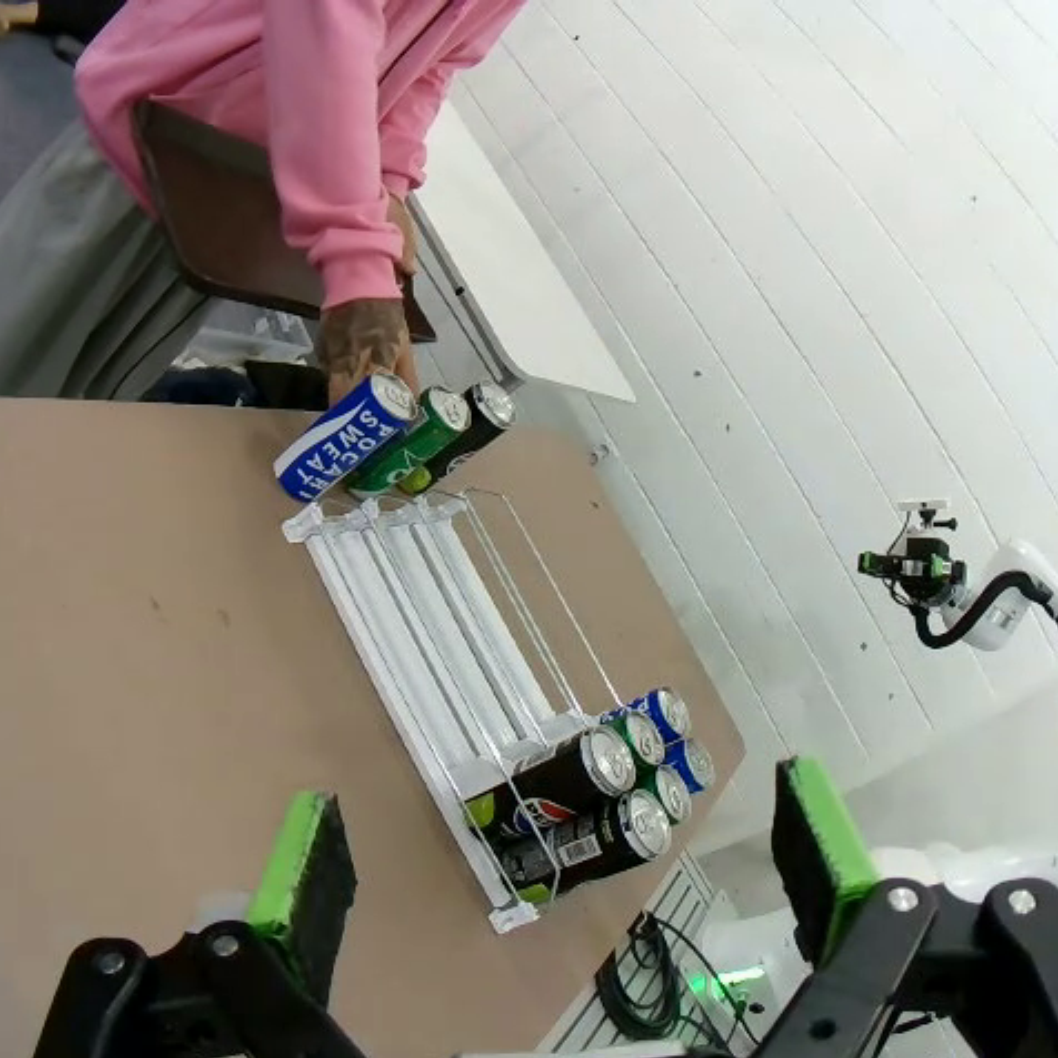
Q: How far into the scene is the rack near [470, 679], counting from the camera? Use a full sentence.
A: From the lens, the rack near [470, 679] is about 729 mm away.
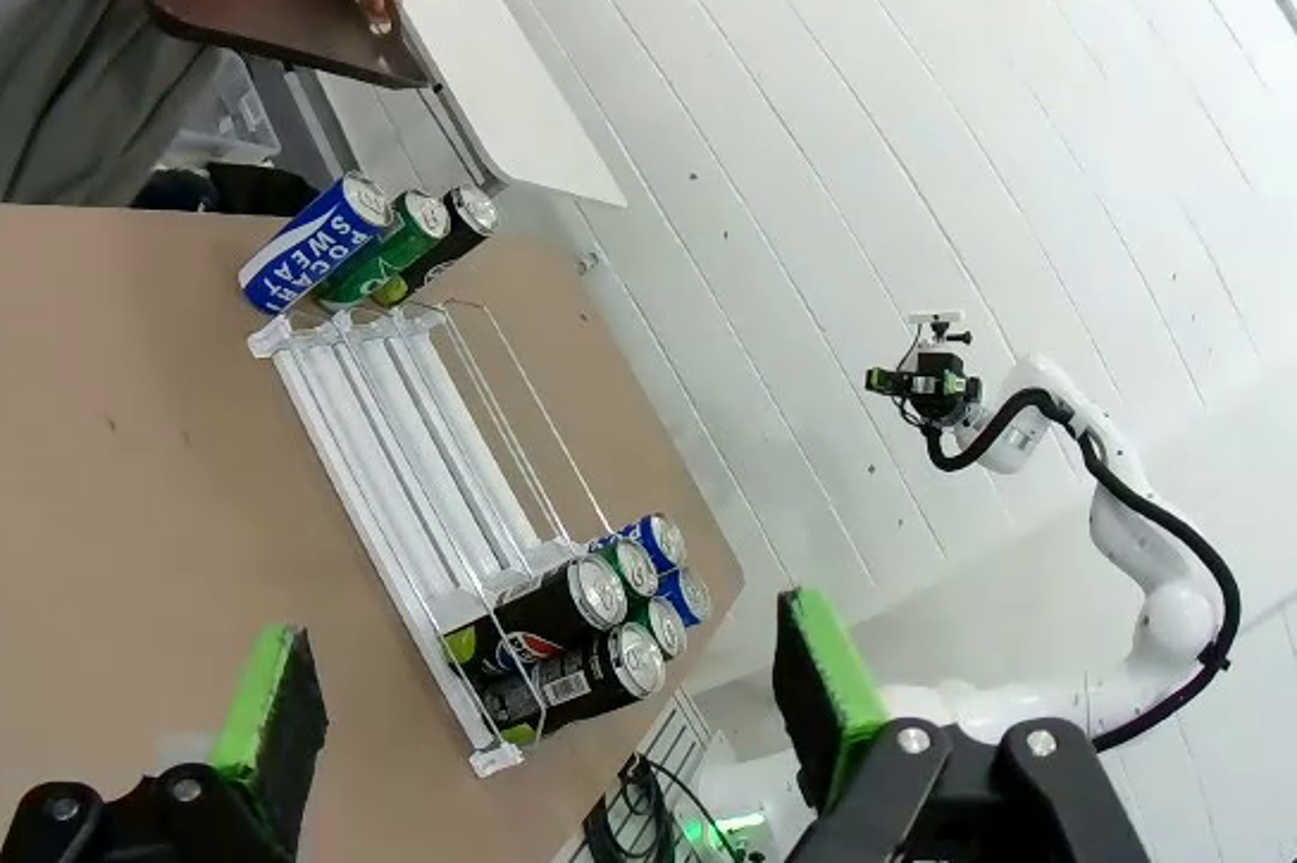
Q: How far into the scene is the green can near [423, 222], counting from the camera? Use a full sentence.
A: From the lens, the green can near [423, 222] is about 692 mm away.
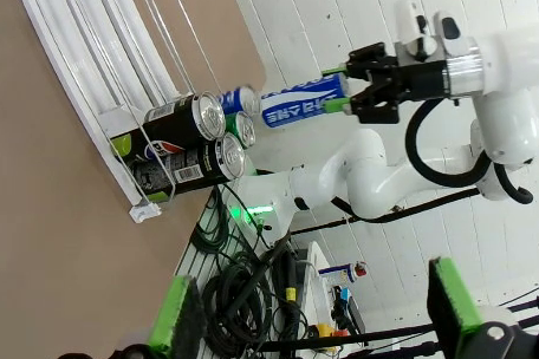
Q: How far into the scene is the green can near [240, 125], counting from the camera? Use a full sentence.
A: From the lens, the green can near [240, 125] is about 543 mm away.
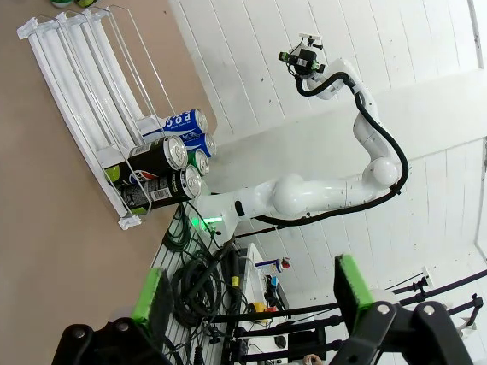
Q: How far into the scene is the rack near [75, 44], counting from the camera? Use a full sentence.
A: From the lens, the rack near [75, 44] is about 450 mm away.
